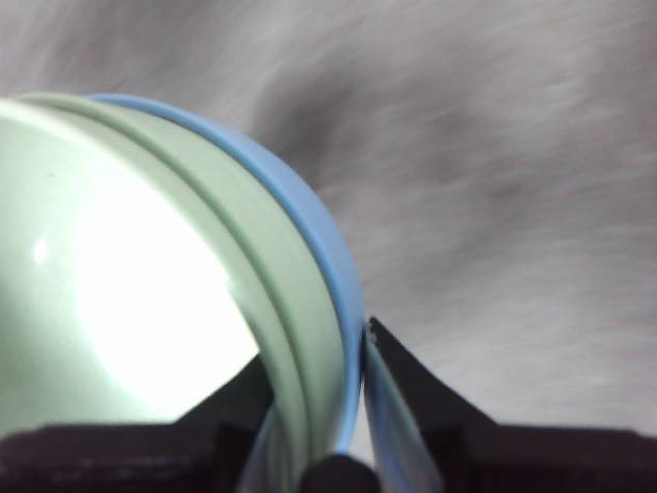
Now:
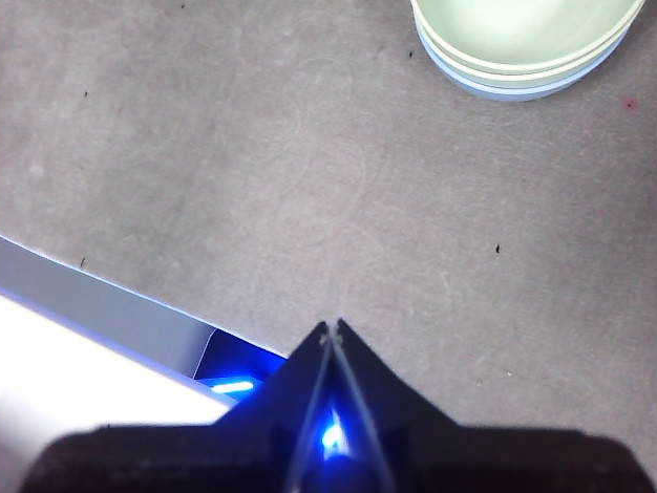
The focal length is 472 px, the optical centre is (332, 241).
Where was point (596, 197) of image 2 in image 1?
out of view
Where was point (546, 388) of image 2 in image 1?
out of view
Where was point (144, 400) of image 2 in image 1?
out of view
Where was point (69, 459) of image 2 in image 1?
on the gripper
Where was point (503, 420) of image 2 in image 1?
out of view
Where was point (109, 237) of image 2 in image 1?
hidden
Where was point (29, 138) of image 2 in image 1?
out of view
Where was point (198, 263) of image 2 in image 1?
out of view
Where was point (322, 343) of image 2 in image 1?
on the gripper
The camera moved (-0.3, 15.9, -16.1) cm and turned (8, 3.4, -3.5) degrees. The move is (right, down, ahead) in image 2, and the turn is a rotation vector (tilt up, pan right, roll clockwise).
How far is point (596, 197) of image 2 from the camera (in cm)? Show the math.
Match in image 1: out of view, so can't triangulate
Estimated depth ≈ 32.5 cm
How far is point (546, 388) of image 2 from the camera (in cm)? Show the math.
Match in image 1: out of view, so can't triangulate
Estimated depth ≈ 31.8 cm
